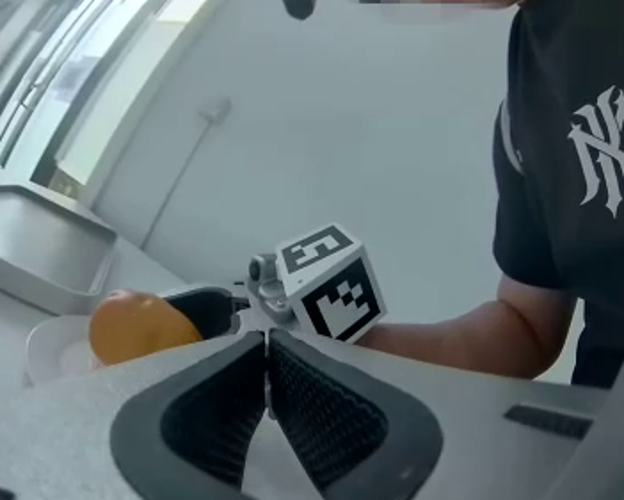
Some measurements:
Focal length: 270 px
In the real scene, the point at (230, 429) and the point at (120, 226) are separated by 0.992 m, point to point.
In this image, the depth of the point at (441, 196) is roughly 0.719 m.
The point at (230, 429) sits 0.086 m from the camera.
The actual distance between the point at (192, 200) and the point at (340, 207) is close to 0.464 m.
The point at (415, 242) is at a depth of 0.726 m.
